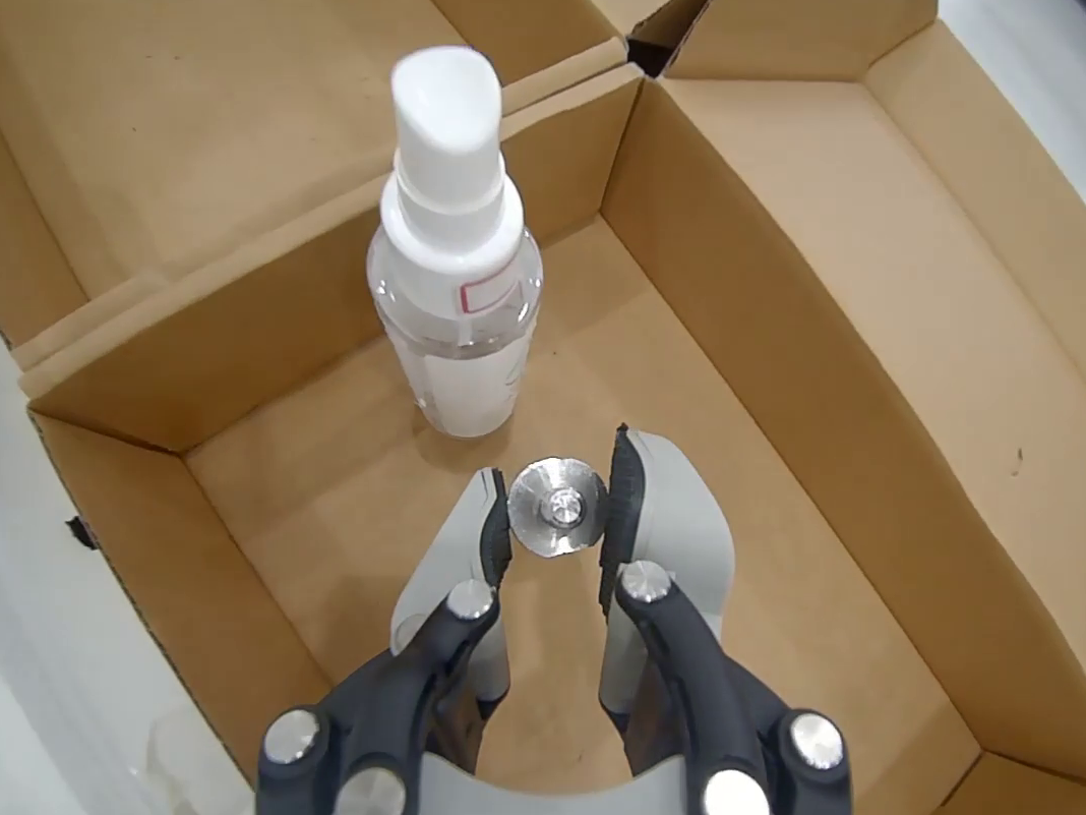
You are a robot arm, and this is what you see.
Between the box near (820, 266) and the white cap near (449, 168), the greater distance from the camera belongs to the box.
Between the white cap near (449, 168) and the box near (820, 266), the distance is 14 cm.
